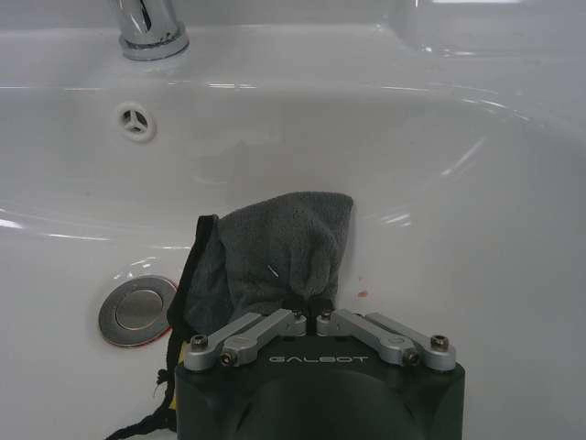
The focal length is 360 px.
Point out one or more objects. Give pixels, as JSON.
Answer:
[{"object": "drain", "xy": [137, 309]}, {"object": "dark grey towel", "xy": [275, 247]}]

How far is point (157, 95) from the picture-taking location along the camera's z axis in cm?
24.1

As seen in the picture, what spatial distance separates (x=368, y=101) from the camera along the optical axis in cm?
22.5
